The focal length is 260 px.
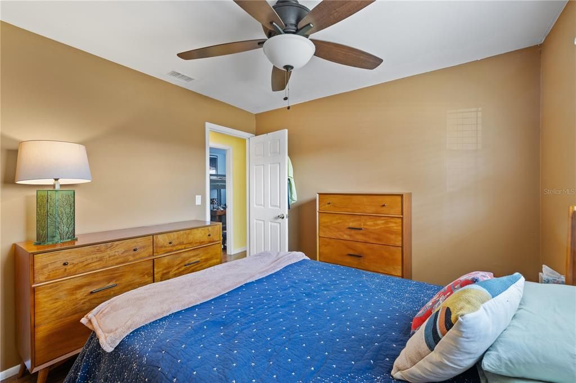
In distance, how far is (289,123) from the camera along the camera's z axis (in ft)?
12.6

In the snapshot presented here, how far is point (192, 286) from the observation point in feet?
4.99

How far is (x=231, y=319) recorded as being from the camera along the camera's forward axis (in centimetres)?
119

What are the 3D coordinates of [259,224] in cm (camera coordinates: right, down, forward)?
(-42, 50, 381)

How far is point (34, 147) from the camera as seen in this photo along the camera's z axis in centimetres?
179

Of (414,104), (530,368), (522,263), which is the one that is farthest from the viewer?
(414,104)

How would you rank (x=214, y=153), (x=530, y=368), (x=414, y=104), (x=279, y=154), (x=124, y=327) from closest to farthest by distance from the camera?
1. (x=530, y=368)
2. (x=124, y=327)
3. (x=414, y=104)
4. (x=279, y=154)
5. (x=214, y=153)

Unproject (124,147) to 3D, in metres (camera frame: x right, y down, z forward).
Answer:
(-1.62, -0.43, 2.55)

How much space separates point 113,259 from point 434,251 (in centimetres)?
299

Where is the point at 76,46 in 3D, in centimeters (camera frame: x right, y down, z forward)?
(-181, -124, 220)

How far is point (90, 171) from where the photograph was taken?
7.60 feet

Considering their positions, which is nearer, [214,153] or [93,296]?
[93,296]

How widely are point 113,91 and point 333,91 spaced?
7.95 ft

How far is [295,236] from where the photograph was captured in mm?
3793

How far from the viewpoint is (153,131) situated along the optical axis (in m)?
2.79

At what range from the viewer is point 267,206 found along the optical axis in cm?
370

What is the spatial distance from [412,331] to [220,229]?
7.14ft

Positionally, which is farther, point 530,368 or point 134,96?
point 134,96

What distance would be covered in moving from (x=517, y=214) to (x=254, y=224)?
3.03 metres

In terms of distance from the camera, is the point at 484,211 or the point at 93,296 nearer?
the point at 93,296

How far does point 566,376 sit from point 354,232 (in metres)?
2.15

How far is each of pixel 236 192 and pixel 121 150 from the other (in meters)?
2.56

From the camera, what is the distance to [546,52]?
82.8 inches
